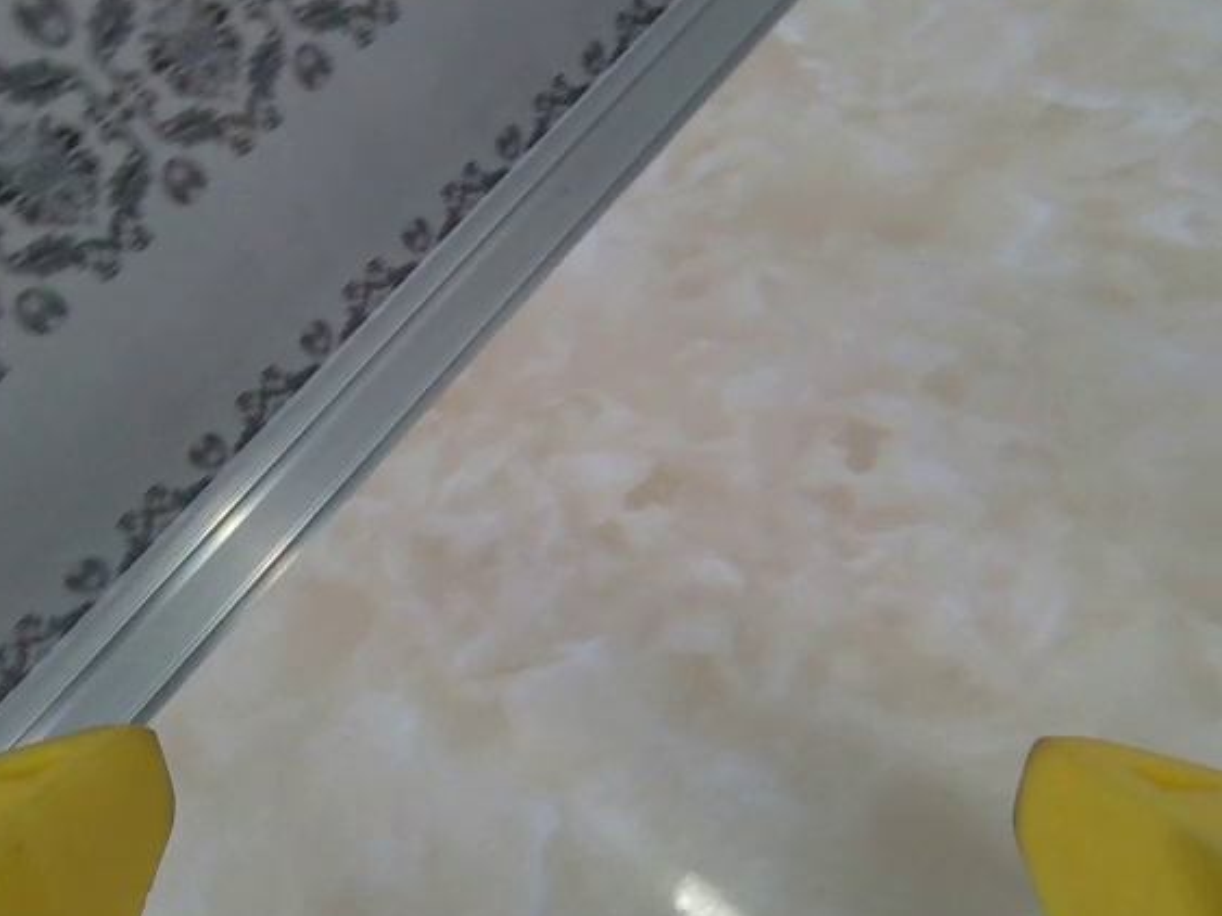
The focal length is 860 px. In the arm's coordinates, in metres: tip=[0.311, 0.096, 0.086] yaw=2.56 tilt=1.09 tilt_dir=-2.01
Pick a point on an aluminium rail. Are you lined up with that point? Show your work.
Aluminium rail: pixel (404, 350)
Going straight down, the gripper lands at: (699, 888)
Error right in the picture ≈ -0.091 m
Error up in the picture ≈ 0.171 m
Picture right, in the arm's axes = (cos(yaw), sin(yaw)) = (cos(2.56), sin(2.56)) = (-0.836, 0.549)
Picture up, in the arm's axes = (-sin(yaw), cos(yaw)) = (-0.549, -0.836)
Move = error right · picture right + error up · picture up = -0.091 · (-0.836, 0.549) + 0.171 · (-0.549, -0.836) = (-0.018, -0.193) m
New position = tip + move = (0.311, 0.096) + (-0.018, -0.193) = (0.293, -0.097) m
Length of the move = √((-0.018)² + (-0.193)²) = 0.194 m
Lined up (within 0.02 m)? 0.194 ≥ 0.02, so no
